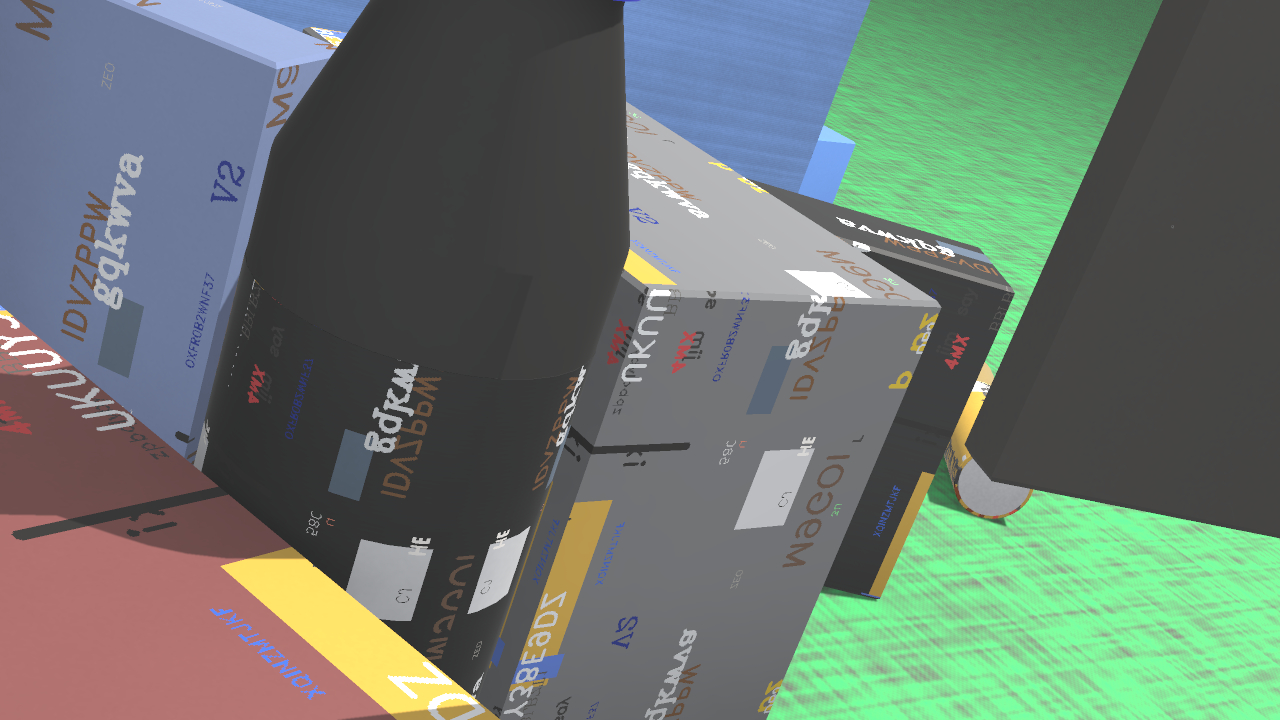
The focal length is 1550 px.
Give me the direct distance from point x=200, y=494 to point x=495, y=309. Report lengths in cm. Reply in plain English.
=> The distance separating point x=200, y=494 and point x=495, y=309 is roughly 4.3 cm.
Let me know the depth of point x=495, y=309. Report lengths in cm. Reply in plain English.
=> Looking through the camera, point x=495, y=309 is about 17.7 cm away.
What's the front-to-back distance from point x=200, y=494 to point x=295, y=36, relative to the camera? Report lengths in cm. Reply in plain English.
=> From the camera, point x=295, y=36 is more distant than point x=200, y=494 by 8.4 cm.
